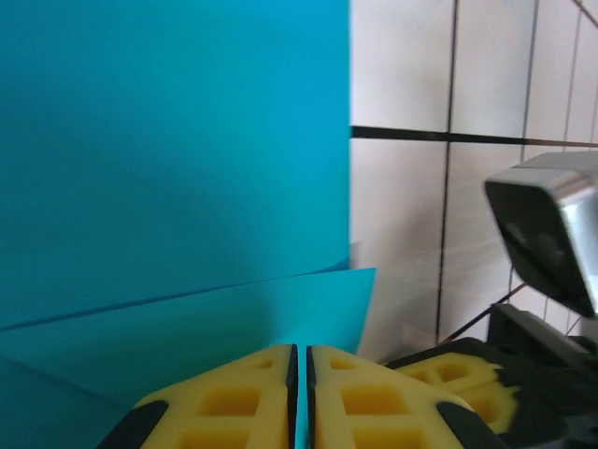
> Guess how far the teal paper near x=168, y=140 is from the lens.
7.8cm
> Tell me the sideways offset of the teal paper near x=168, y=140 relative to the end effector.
Left: 2.9cm
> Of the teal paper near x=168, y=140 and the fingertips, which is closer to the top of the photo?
The teal paper near x=168, y=140
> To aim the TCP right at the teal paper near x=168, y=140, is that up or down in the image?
Up
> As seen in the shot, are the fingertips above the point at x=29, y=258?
No
